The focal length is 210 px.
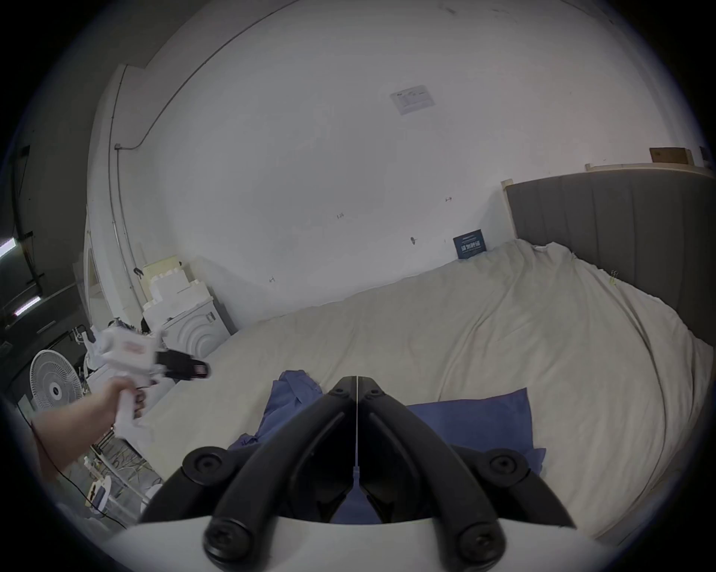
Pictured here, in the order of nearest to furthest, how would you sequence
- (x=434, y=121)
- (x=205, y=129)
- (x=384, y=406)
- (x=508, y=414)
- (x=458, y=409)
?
1. (x=384, y=406)
2. (x=508, y=414)
3. (x=458, y=409)
4. (x=434, y=121)
5. (x=205, y=129)

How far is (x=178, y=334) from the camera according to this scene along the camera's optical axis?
3.521 feet

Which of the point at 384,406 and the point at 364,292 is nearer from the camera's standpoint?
the point at 384,406

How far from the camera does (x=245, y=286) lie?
4.849 ft

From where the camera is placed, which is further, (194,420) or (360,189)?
(360,189)

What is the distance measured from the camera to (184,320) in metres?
1.16

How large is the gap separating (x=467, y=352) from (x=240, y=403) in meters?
0.67

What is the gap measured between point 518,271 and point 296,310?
1.32m

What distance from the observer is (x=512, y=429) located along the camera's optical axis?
212 mm

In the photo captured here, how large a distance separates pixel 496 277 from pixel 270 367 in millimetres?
890

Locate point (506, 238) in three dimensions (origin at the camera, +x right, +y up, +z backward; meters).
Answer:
(0.859, 0.278, -1.014)

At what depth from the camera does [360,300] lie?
42.01 inches

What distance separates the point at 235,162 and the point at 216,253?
0.73 m

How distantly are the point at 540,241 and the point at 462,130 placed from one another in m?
0.73

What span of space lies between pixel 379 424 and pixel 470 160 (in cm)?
129.1

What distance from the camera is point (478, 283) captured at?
0.68 metres

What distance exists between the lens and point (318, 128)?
102.0 cm

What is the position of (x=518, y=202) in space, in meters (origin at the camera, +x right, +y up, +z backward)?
(0.754, 0.397, -0.756)

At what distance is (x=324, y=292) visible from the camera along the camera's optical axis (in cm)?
135.0

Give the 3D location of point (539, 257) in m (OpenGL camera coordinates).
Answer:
(0.662, 0.108, -0.586)

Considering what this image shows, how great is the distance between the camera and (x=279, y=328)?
111.7 centimetres

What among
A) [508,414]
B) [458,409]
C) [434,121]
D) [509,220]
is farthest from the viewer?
[509,220]
